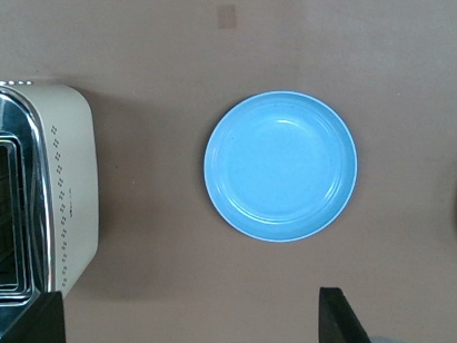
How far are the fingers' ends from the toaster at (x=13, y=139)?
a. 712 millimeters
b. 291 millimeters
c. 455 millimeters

b

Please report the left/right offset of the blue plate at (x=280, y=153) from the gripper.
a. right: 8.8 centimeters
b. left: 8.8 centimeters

a

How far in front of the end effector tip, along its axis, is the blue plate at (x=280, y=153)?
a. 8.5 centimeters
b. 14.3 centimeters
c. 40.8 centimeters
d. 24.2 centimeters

c

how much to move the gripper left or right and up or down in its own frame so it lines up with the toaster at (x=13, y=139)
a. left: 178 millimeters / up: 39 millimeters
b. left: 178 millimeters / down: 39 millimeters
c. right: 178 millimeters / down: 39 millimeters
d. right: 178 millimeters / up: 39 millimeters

a

